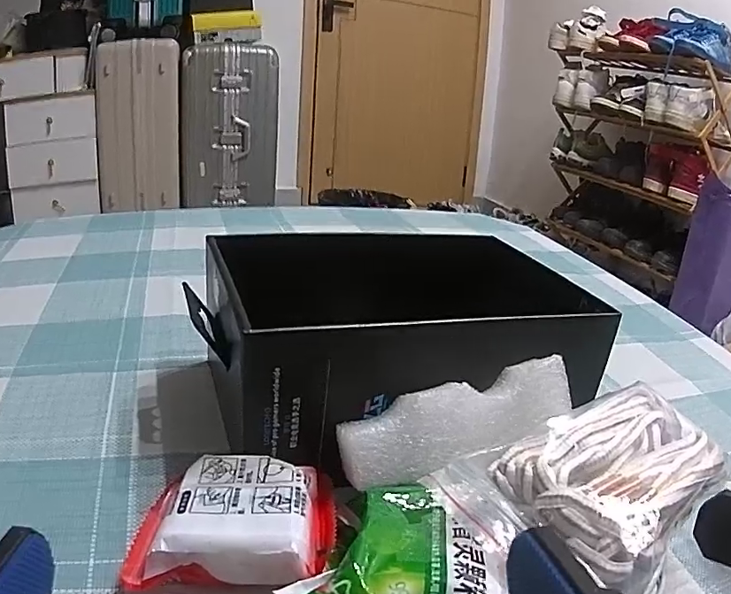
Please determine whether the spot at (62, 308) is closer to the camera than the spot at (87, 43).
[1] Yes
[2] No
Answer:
1
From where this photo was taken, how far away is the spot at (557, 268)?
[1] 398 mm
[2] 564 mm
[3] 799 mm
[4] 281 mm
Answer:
2
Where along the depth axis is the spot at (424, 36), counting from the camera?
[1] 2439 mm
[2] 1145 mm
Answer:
1
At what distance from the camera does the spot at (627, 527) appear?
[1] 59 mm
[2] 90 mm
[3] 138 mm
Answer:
3
